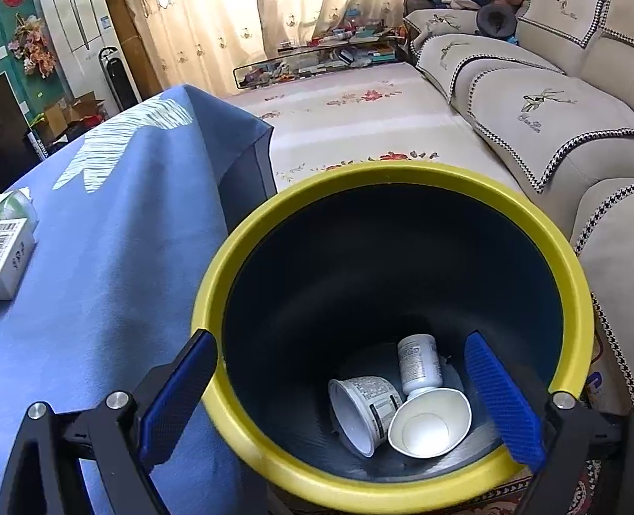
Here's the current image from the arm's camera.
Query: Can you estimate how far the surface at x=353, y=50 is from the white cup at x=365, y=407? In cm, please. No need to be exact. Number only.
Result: 240
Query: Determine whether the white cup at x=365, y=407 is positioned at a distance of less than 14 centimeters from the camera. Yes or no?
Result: no
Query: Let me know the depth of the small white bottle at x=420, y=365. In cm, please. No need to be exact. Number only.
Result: 31
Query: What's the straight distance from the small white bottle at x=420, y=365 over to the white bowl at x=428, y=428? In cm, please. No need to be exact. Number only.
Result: 7
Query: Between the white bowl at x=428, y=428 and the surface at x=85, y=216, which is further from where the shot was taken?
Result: white bowl at x=428, y=428
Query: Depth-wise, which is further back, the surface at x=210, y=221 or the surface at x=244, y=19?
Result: surface at x=244, y=19
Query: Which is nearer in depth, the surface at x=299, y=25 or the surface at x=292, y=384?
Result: surface at x=292, y=384
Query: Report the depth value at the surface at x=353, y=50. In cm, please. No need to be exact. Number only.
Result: 200
